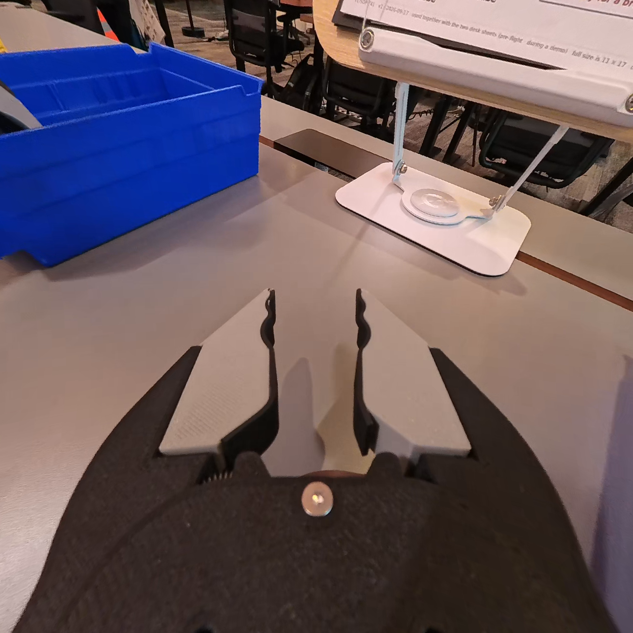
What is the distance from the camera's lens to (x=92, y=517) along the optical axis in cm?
5.0

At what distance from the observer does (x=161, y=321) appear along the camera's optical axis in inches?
8.57

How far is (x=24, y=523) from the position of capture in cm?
13.8

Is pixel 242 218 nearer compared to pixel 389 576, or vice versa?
pixel 389 576

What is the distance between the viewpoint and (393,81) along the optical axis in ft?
5.360

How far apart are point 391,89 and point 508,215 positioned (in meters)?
1.862

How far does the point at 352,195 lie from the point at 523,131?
5.346 feet

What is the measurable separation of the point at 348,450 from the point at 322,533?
0.136 m

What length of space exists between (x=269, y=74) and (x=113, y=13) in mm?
2331

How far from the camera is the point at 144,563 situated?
42 millimetres

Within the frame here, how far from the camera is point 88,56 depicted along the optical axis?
0.321 metres

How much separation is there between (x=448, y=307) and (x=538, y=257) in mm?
159

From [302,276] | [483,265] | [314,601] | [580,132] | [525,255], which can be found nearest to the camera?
[314,601]

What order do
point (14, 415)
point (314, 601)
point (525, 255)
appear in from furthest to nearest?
point (525, 255), point (14, 415), point (314, 601)

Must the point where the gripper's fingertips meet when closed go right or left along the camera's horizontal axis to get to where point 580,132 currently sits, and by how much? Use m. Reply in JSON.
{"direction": "right", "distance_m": 1.257}

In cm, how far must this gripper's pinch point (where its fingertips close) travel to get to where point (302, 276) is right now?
11.3

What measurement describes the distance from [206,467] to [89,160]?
274mm

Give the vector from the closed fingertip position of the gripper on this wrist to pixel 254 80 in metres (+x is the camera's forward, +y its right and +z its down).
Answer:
(0.145, -0.069, -0.249)

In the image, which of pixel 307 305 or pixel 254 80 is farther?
pixel 254 80

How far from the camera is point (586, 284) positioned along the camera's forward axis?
0.947 ft

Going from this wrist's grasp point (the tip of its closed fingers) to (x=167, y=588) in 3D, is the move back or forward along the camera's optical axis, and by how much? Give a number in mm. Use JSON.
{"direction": "back", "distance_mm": 113}

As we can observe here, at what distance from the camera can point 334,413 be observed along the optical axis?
18.4cm

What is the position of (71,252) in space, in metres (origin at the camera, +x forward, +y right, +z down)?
(0.247, -0.228, -0.060)

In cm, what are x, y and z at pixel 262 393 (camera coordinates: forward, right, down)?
(7.5, -1.5, 2.2)

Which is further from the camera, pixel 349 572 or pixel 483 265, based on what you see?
pixel 483 265

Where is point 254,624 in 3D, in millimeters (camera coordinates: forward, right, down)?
(37, -9, 43)

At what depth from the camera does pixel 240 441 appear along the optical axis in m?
0.065
